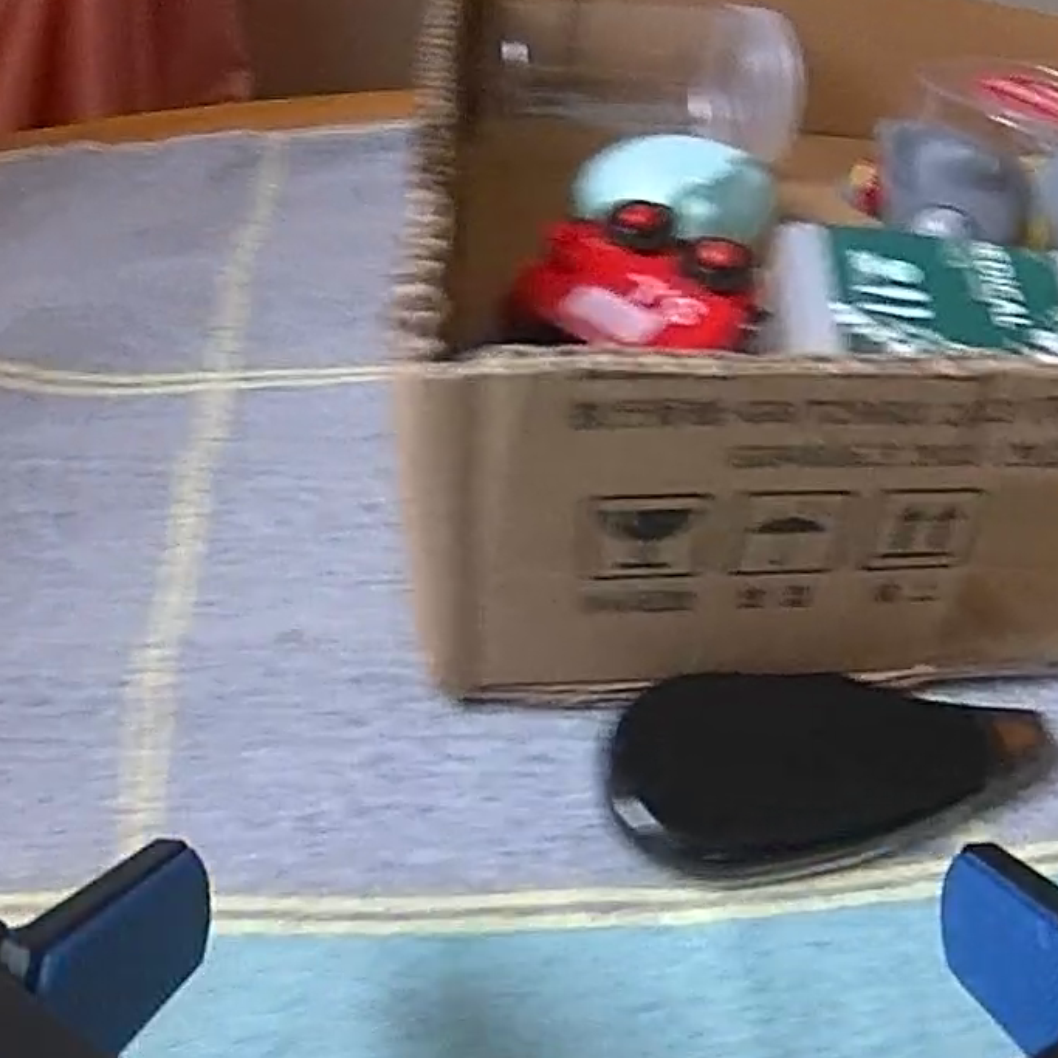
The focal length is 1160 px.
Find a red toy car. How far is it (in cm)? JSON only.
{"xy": [618, 278], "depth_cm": 24.3}
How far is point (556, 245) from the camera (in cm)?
25.3
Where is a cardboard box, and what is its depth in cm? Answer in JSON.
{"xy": [609, 515], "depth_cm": 18.6}
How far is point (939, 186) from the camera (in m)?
0.276
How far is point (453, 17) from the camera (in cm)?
29.2
